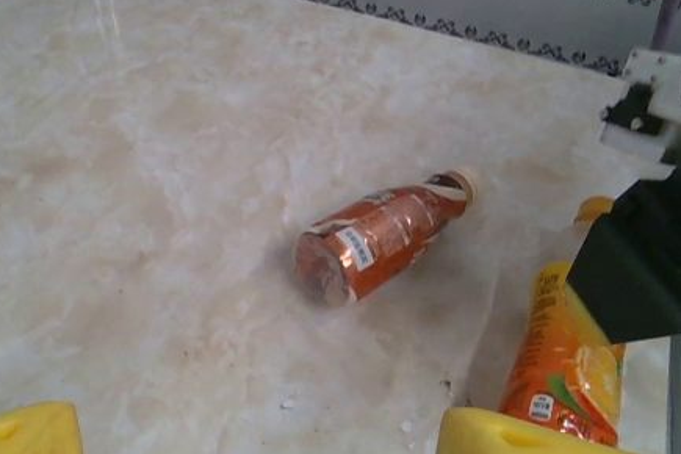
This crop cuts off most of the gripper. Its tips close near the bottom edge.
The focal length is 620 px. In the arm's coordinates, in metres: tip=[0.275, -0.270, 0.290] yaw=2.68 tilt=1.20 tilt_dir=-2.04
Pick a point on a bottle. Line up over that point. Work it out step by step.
Bottle: at (363, 245)
Where the gripper would land: below the picture
Gap right in the picture: about 0.068 m
Gap up in the picture: about 0.210 m
Picture right, in the arm's axes = (cos(yaw), sin(yaw)) = (cos(2.68), sin(2.68)) = (-0.895, 0.445)
Picture up, in the arm's axes = (-sin(yaw), cos(yaw)) = (-0.445, -0.895)
Move = gap right * picture right + gap up * picture up = 0.068 * (-0.895, 0.445) + 0.210 * (-0.445, -0.895) = (-0.154, -0.158) m
New position = tip + move = (0.275, -0.270) + (-0.154, -0.158) = (0.121, -0.428) m
Length of the move = sqrt((-0.154)^2 + (-0.158)^2) = 0.221 m
Lined up before the move (within 0.02 m)? 0.221 >= 0.02, so no
